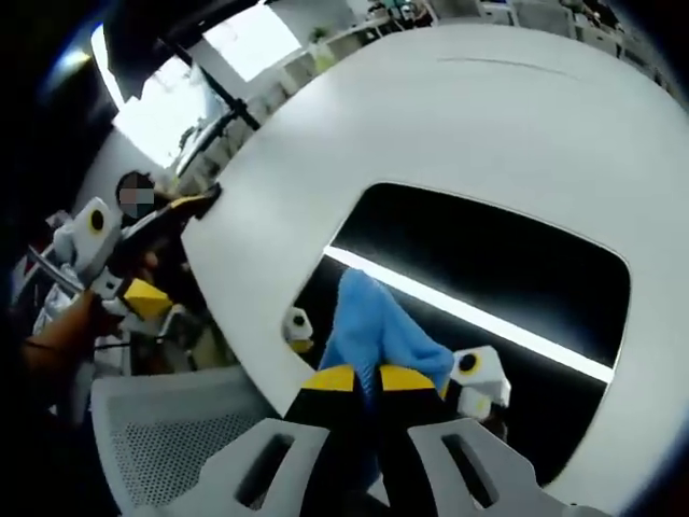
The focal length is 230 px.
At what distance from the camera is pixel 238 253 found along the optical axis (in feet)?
0.872

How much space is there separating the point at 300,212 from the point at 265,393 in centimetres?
18.3

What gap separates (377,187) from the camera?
0.193 meters

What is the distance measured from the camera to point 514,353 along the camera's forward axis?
9.5cm

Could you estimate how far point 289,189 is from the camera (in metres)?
0.270

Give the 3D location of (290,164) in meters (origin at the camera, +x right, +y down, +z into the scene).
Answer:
(-0.096, -0.145, 0.303)

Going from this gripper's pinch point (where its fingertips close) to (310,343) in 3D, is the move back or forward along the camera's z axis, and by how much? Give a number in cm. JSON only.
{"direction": "forward", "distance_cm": 3.1}

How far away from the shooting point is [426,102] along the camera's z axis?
0.753ft

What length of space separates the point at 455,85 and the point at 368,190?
0.229m

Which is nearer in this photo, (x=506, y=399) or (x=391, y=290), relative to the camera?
(x=506, y=399)

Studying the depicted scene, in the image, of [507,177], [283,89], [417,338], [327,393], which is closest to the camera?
[327,393]

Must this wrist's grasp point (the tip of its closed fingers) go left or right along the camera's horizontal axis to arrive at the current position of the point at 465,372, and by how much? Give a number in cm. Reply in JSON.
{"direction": "right", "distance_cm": 4.9}

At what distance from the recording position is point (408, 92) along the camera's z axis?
26.2 cm

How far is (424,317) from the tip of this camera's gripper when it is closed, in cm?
3.8

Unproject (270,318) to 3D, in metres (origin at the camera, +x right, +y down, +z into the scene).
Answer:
(-0.077, 0.051, 0.192)

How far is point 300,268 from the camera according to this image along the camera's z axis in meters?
0.199

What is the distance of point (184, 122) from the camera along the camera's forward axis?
1.730m

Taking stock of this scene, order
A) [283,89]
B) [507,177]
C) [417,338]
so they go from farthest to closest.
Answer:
[283,89] > [507,177] > [417,338]

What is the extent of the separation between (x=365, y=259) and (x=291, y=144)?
0.941 ft

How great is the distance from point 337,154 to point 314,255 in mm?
139

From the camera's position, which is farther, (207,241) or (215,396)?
(207,241)

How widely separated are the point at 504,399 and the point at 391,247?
126mm

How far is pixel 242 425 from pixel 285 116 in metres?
0.599

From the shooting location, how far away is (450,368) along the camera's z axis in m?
0.103

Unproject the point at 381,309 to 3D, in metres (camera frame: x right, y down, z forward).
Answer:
(0.015, 0.027, 0.125)

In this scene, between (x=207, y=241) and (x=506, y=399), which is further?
(x=207, y=241)

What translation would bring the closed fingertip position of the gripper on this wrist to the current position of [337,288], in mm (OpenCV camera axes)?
(-25, -36, 40)
